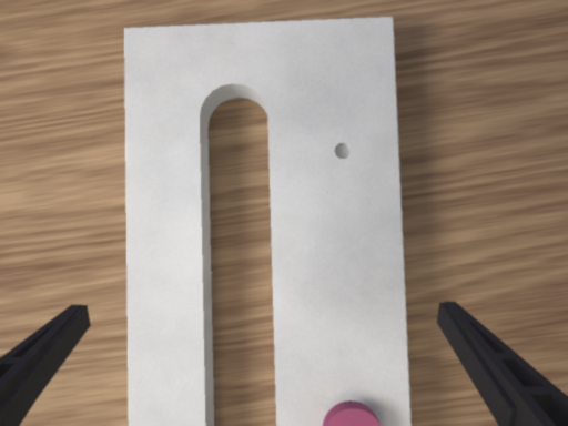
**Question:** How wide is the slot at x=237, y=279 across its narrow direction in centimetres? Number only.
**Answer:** 3

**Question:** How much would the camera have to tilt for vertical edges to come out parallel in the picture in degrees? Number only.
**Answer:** 87

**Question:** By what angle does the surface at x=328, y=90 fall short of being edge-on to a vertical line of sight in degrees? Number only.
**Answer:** 90

